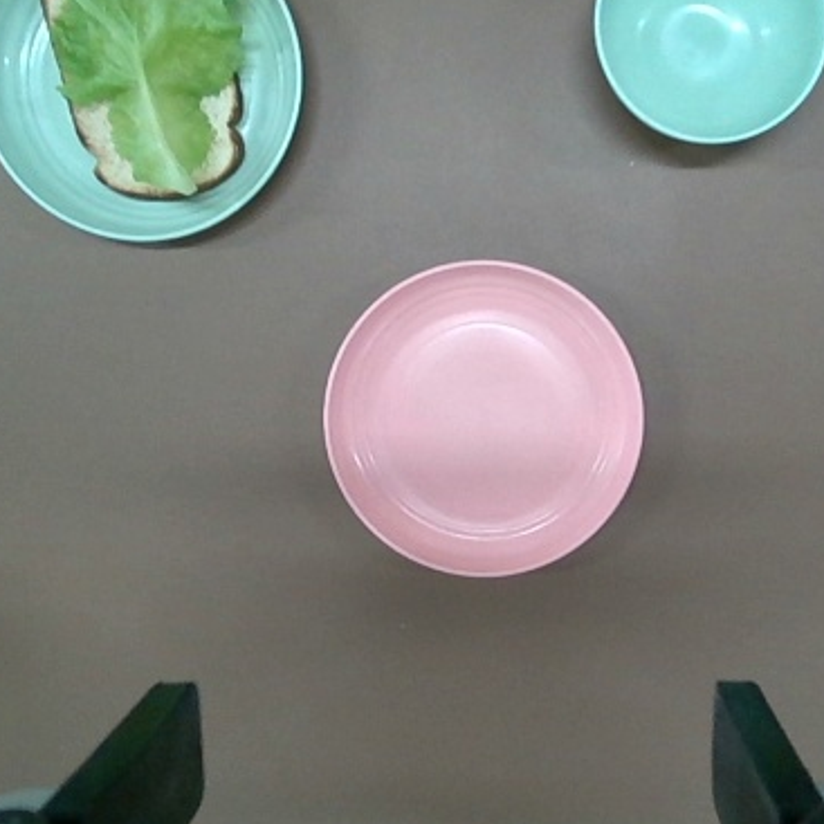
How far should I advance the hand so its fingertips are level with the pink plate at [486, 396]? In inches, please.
15.7 inches.
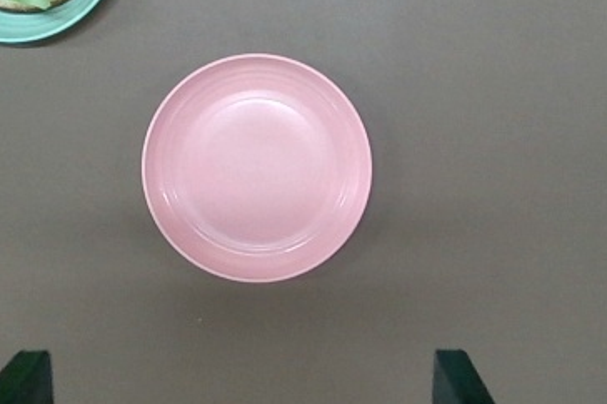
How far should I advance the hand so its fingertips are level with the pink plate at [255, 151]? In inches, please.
16.3 inches.
